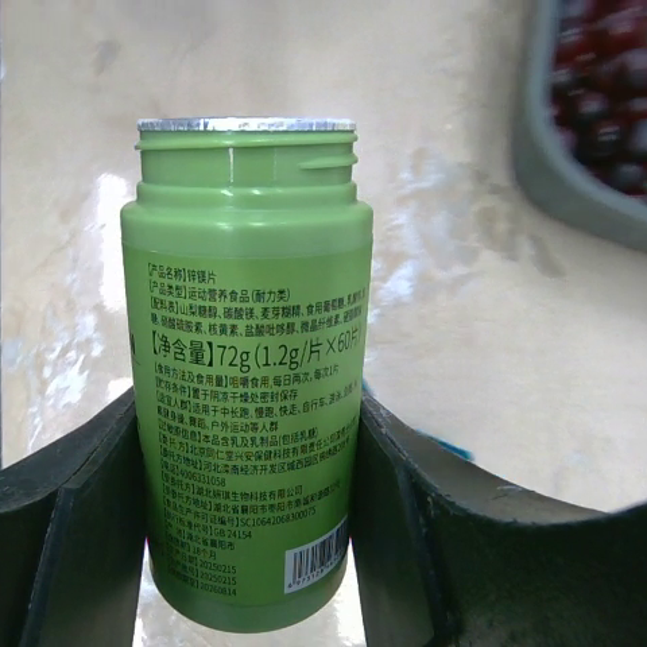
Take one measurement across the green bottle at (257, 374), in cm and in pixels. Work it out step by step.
Real size ≈ 4.4 cm
Endpoints: (134, 374), (361, 374)
Size in the image = 361 - 134 = 227 px
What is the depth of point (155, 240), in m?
0.09
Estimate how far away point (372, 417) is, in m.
0.12
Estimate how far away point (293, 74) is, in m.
0.34
